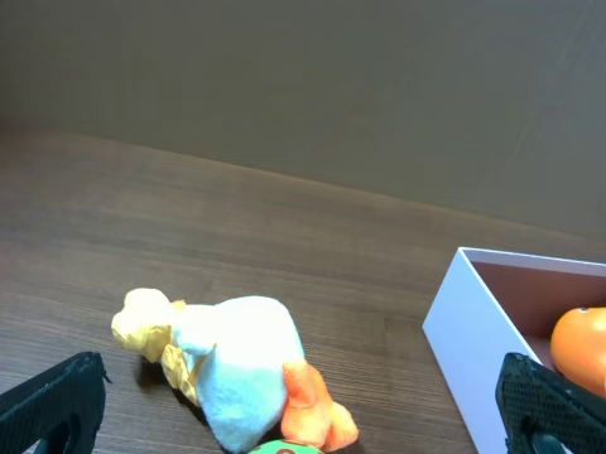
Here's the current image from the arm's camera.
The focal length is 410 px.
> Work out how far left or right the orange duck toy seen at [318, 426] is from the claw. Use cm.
0.9 cm to the right.
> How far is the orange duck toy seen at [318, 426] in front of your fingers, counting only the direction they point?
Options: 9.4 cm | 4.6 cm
9.4 cm
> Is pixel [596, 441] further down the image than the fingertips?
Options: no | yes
yes
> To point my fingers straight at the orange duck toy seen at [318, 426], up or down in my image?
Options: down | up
down
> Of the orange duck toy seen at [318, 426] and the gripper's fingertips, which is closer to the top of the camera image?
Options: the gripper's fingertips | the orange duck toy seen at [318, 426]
the gripper's fingertips
